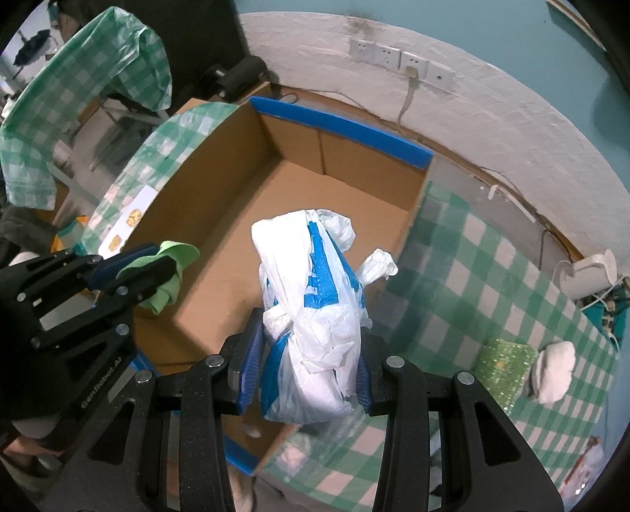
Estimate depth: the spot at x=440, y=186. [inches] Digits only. 11
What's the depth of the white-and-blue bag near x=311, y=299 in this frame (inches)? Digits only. 3
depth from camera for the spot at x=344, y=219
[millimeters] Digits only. 111
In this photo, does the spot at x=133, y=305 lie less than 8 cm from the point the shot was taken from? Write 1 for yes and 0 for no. 0
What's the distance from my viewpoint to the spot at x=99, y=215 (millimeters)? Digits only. 357
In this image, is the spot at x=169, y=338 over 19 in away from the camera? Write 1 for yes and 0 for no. 0
